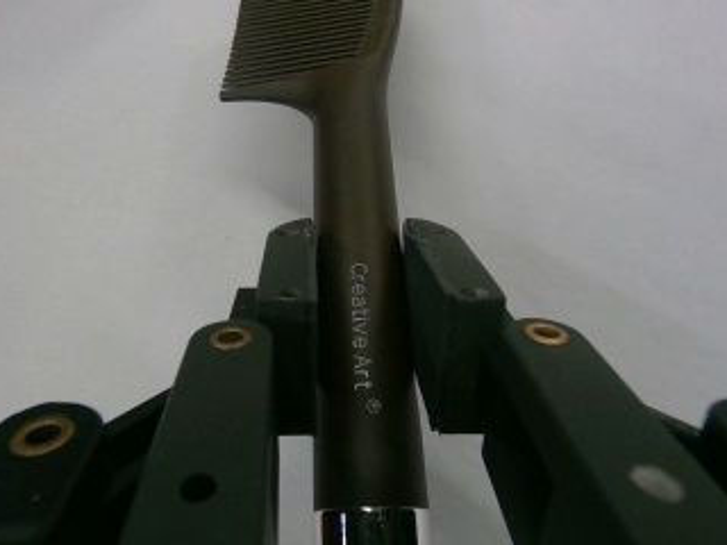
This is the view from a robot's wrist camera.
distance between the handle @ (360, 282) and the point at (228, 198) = 3.7 inches
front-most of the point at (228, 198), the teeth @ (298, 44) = The teeth @ (298, 44)
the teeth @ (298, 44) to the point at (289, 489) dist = 4.8 inches
